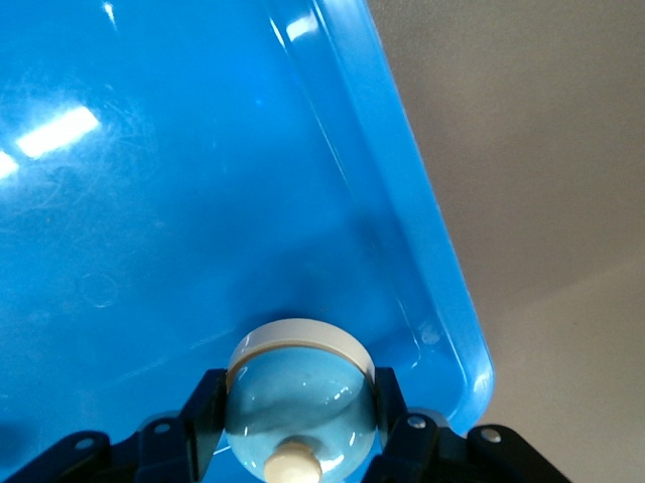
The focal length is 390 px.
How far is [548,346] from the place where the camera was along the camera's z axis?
207mm

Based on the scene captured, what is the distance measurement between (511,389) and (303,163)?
0.563 feet

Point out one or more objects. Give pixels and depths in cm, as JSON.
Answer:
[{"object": "blue bell", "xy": [299, 383], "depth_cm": 13.3}, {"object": "tray floor", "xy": [152, 221], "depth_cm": 15.6}]

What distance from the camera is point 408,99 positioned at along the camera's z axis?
0.15 m

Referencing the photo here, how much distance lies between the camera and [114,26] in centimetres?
12.9

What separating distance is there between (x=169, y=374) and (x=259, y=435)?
0.08 m

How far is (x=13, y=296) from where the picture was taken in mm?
163

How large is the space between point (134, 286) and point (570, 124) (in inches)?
7.74

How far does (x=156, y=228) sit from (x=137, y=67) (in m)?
0.06

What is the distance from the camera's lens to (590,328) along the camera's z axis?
0.671 ft

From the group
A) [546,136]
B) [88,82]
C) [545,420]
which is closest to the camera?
[88,82]

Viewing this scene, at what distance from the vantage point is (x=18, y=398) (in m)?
0.18

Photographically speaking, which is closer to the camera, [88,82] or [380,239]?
[88,82]

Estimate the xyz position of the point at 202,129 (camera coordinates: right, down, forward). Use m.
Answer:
(-0.045, -0.042, 0.144)

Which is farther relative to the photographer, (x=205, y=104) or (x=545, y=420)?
(x=545, y=420)

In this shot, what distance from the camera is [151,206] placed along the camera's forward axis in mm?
154

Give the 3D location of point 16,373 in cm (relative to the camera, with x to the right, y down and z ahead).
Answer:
(-14.2, 6.0, 17.8)

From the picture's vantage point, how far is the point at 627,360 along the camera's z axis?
0.711ft
